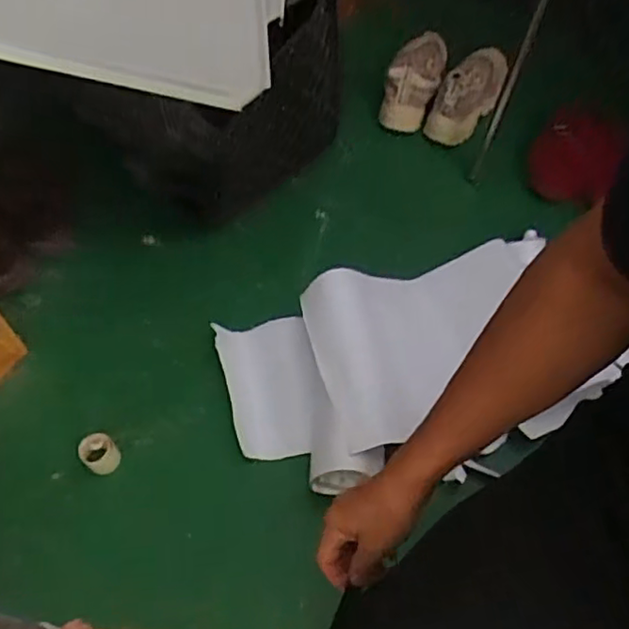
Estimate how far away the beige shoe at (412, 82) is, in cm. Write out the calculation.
Edges: (434, 32), (390, 131)
Real size parallel to the image plane ≈ 21.3 cm
Apparent size = √((434 − 390)² + (131 − 32)²) = 108 px
Focal length ≈ 630 px
Distance = focal length × real size / apparent size = 630 × 21.3 / 108 = 124.2 cm
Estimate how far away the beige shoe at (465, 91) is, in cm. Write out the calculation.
Edges: (491, 47), (442, 146)
Real size parallel to the image plane ≈ 21.4 cm
Apparent size = √((491 − 442)² + (146 − 47)²) = 110 px
Distance = focal length × real size / apparent size = 630 × 21.4 / 110 = 122.6 cm
